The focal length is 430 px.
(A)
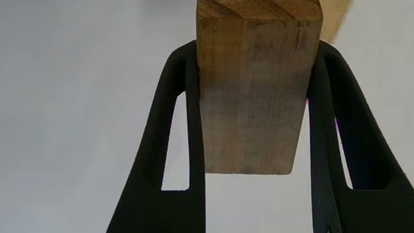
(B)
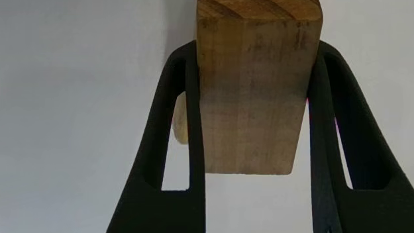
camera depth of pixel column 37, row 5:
8 inches
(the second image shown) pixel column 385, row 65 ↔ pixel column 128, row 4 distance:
5 inches
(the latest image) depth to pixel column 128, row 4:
8 inches
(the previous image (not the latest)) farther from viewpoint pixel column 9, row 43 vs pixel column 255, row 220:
pixel column 255, row 220
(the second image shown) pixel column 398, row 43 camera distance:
8 inches
